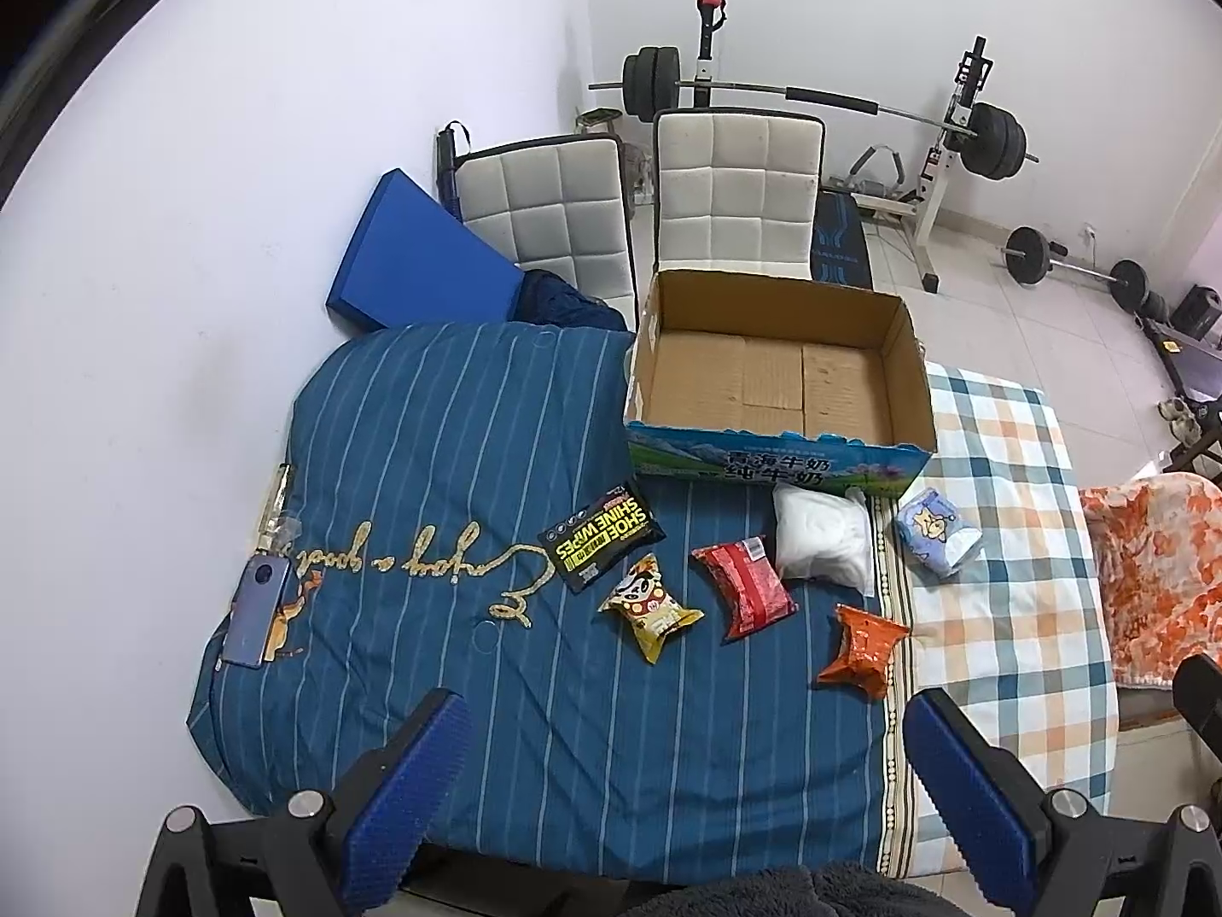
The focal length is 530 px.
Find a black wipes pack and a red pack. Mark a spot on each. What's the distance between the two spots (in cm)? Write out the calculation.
Black wipes pack: pixel (602, 537), depth ≈ 57.7 cm
Red pack: pixel (745, 588), depth ≈ 53.5 cm
Gap across the image ≈ 16.2 cm
Depth gap = 57.7 - 53.5 = 4.2 cm
Distance = √(gap across the image² + depth gap²) = √(16.2² + 4.2²) = 16.7 cm
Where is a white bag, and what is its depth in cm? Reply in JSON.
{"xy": [822, 537], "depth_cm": 53.5}
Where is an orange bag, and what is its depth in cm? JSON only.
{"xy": [864, 651], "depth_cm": 49.8}
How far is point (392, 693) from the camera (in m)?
0.50
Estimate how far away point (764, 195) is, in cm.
106.7
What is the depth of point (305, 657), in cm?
49.9
